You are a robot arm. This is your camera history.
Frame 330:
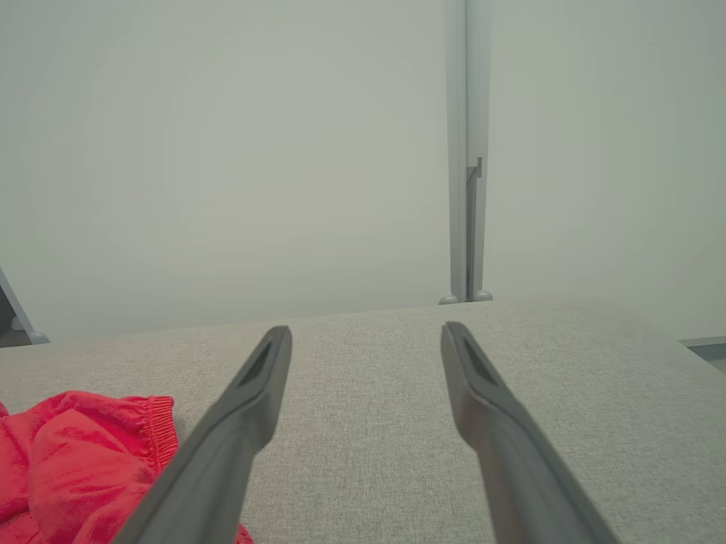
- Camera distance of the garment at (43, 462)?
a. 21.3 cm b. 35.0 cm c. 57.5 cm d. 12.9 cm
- a
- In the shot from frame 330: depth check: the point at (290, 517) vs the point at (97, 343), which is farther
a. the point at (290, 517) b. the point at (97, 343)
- b
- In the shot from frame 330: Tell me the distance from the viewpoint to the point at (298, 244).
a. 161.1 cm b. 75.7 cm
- b
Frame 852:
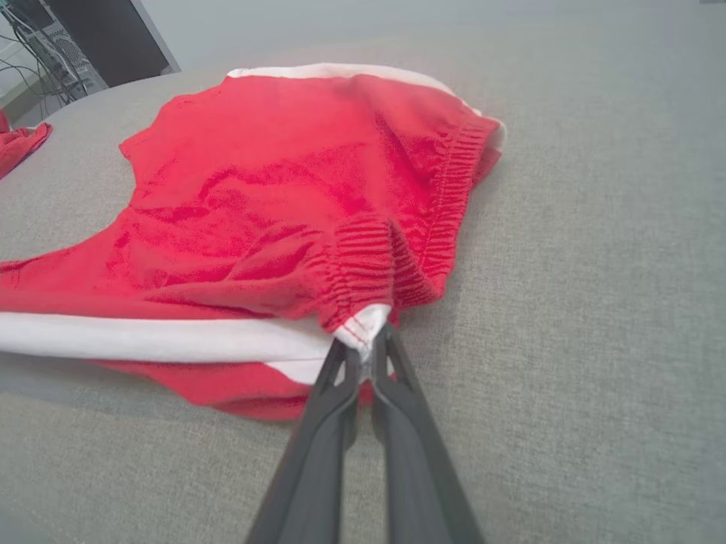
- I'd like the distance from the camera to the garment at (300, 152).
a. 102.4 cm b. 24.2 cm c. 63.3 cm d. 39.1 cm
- b
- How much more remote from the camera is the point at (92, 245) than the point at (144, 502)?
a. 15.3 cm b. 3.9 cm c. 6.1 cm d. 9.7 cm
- d
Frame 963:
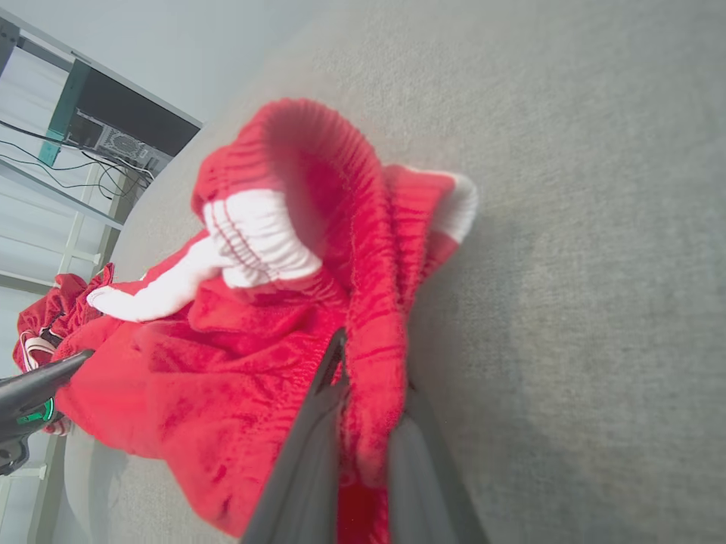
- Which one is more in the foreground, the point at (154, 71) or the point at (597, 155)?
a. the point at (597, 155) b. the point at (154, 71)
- a
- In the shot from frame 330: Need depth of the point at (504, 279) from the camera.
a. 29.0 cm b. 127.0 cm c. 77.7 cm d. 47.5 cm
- c
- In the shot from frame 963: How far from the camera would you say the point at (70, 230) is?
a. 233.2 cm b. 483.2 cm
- a
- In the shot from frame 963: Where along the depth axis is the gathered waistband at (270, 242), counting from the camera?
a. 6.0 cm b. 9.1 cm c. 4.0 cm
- b
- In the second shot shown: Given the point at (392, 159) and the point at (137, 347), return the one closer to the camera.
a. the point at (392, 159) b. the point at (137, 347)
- b
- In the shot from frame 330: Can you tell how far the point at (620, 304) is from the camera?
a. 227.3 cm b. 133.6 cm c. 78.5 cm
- c
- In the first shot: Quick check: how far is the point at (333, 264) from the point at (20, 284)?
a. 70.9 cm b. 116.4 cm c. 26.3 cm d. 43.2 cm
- a
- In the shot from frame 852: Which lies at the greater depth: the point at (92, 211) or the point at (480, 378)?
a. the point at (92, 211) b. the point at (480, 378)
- a
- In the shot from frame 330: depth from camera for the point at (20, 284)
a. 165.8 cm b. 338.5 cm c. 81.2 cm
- c
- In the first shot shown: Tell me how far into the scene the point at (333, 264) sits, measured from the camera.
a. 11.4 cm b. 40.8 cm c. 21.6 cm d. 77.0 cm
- d
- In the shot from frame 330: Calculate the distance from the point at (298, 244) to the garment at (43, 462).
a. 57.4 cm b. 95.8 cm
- a
